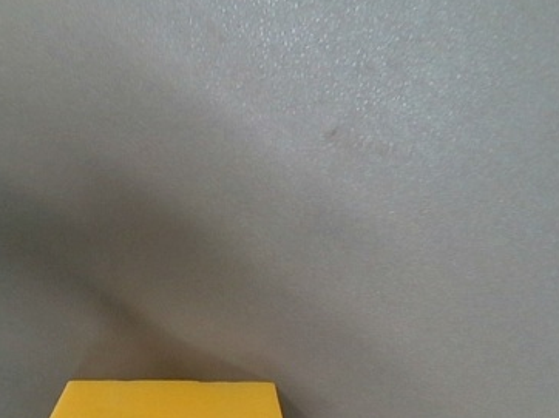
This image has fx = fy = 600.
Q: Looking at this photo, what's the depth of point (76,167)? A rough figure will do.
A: around 16 centimeters
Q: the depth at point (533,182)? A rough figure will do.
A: around 17 centimeters
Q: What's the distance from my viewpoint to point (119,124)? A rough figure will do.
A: around 16 centimeters
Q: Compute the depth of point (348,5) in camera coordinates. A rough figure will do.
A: around 16 centimeters
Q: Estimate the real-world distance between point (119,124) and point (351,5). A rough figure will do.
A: around 7 centimeters
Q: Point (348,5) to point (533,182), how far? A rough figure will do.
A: around 7 centimeters
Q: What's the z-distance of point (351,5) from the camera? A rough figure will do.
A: around 16 centimeters
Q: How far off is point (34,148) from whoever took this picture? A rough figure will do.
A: around 16 centimeters
